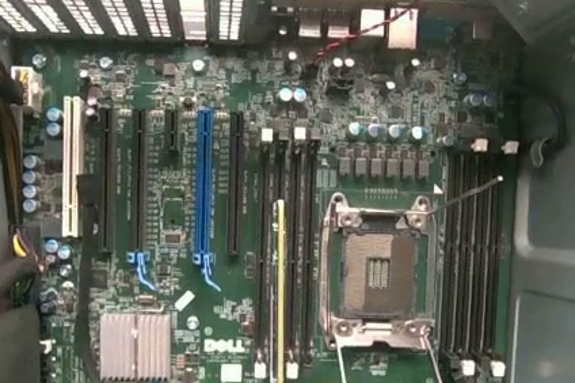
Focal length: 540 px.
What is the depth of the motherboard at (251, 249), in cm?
35.5
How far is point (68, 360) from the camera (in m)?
0.35
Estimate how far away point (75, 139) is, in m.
0.33
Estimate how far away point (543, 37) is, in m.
0.29
